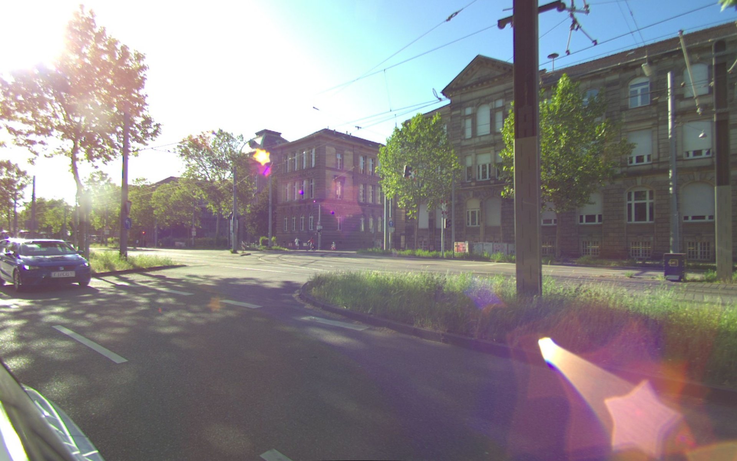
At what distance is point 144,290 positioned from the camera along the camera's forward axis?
1118 cm

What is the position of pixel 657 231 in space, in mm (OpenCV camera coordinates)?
(22448, 179, 29163)

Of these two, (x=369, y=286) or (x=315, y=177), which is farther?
(x=315, y=177)

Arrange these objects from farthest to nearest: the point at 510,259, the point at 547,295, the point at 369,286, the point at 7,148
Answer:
the point at 510,259 > the point at 7,148 > the point at 369,286 > the point at 547,295

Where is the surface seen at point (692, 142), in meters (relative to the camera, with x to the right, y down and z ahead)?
(24.13, -6.17, 28.03)

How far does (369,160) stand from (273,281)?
53880mm

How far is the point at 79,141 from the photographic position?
19.2 metres

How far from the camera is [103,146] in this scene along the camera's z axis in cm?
2066

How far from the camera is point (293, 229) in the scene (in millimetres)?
61263

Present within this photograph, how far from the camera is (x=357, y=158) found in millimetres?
62061

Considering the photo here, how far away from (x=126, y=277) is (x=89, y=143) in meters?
8.70

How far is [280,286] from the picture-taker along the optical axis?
457 inches

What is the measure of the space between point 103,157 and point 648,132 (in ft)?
123

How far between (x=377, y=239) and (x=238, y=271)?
1932 inches

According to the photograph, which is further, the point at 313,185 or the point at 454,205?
the point at 313,185

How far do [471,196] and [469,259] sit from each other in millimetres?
11121

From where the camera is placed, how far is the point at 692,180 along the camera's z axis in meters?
27.8

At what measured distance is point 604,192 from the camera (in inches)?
1245

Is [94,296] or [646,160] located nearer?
[94,296]

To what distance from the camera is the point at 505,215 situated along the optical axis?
1433 inches

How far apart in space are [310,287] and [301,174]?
50635 millimetres

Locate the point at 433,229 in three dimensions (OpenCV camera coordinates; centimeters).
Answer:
(805, 0, 4332)

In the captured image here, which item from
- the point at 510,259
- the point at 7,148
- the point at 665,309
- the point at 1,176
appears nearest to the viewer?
the point at 665,309
